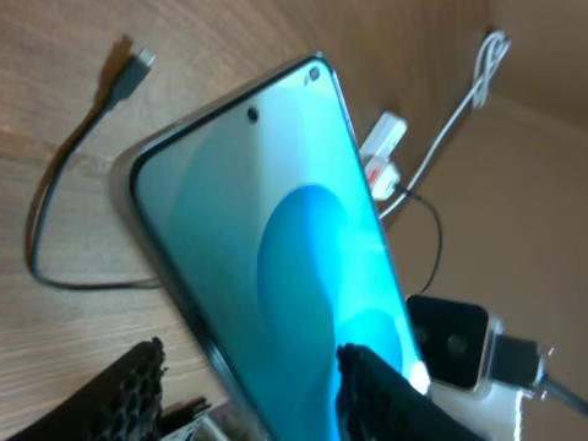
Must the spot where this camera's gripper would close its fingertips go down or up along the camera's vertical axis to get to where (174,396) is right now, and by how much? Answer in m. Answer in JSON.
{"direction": "down", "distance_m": 0.209}

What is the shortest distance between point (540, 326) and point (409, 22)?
0.639m

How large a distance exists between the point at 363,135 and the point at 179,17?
330mm

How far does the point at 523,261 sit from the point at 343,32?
2.147 ft

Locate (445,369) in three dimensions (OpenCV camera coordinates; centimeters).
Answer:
(6.9, 6.9, 18.9)

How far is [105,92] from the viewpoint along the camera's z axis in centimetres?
21.4

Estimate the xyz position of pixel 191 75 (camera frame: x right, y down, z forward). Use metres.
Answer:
(-0.067, -0.094, 0.253)

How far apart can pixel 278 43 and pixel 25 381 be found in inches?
12.90

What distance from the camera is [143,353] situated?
83mm

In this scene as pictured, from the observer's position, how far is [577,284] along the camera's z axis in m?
0.769

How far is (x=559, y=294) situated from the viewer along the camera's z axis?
2.557 ft

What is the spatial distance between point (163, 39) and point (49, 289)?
183mm

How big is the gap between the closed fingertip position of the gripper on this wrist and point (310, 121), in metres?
0.061

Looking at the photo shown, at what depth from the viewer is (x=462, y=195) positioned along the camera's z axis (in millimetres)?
873

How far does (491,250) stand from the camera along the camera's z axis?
83.9 centimetres

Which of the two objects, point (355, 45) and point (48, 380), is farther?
point (355, 45)

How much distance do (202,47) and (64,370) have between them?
0.285 meters

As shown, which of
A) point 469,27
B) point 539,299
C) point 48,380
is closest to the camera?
point 48,380

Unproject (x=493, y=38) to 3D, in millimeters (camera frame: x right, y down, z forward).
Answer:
(311, -287, 652)

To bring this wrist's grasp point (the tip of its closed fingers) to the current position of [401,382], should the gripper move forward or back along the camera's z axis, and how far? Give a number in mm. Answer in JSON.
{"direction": "back", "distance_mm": 20}

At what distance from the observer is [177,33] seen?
228mm

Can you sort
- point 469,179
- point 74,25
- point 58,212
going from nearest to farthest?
point 74,25, point 58,212, point 469,179

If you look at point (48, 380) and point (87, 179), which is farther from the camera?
point (48, 380)

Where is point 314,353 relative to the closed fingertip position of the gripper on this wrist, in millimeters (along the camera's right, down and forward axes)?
(15, 1, 12)

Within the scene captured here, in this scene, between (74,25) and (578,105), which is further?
(578,105)

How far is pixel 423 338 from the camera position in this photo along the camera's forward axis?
0.202 m

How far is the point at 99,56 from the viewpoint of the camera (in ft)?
0.656
